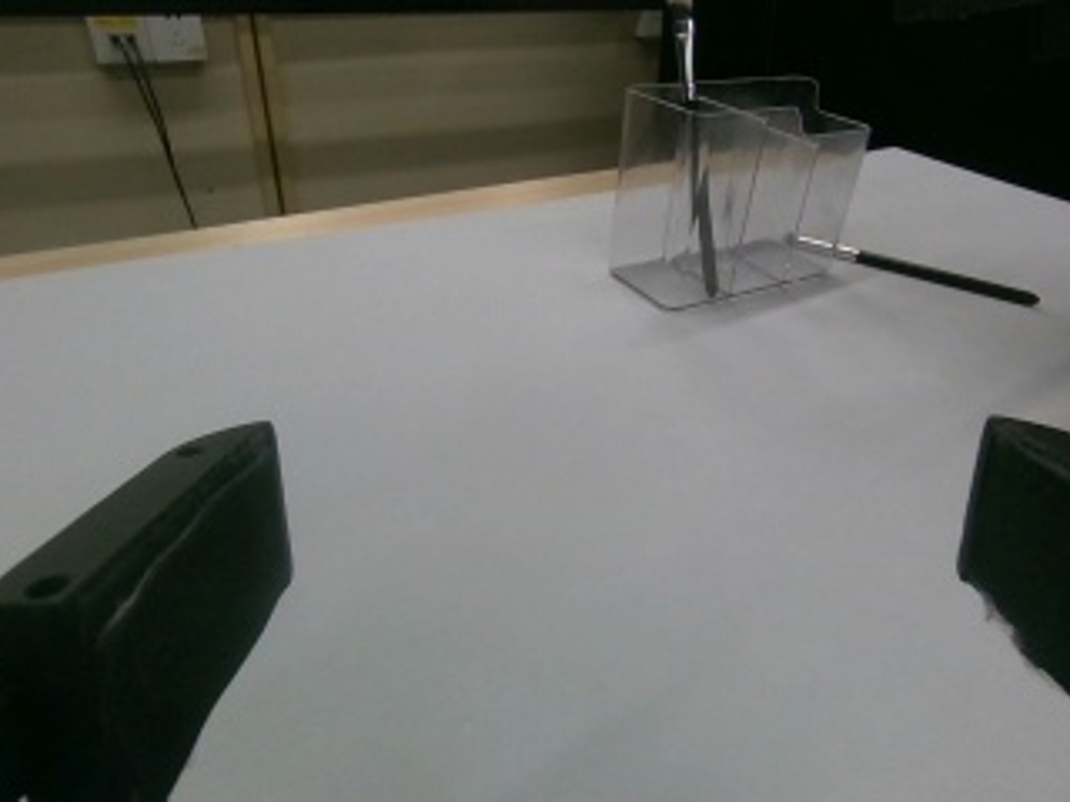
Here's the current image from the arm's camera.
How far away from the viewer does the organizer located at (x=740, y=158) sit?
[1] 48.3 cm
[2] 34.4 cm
[2]
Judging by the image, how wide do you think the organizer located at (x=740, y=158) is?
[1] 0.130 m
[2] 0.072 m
[1]
